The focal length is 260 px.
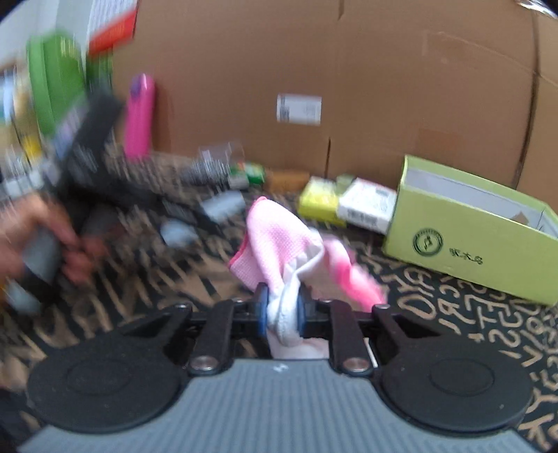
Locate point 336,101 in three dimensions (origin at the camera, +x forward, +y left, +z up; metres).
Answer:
(0.380, -0.096, 0.202)

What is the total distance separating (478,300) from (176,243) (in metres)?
0.345

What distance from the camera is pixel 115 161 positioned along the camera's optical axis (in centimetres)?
55.2

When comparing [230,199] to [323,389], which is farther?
[230,199]

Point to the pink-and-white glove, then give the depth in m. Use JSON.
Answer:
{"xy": [279, 244], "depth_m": 0.140}

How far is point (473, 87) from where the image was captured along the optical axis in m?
0.264

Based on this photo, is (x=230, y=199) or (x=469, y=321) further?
(x=230, y=199)

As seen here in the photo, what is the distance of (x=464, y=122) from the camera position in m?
0.297

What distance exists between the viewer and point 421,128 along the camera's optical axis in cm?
33.6

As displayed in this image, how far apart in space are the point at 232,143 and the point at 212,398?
1.670ft

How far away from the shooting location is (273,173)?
0.415 m

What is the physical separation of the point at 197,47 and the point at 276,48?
0.192m

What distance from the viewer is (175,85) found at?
0.503 m

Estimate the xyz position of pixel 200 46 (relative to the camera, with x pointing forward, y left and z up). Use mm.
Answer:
(433, 163, 378)

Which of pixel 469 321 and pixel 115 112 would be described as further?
pixel 469 321

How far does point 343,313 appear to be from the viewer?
0.084 m

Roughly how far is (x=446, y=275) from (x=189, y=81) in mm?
593

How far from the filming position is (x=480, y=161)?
308 millimetres
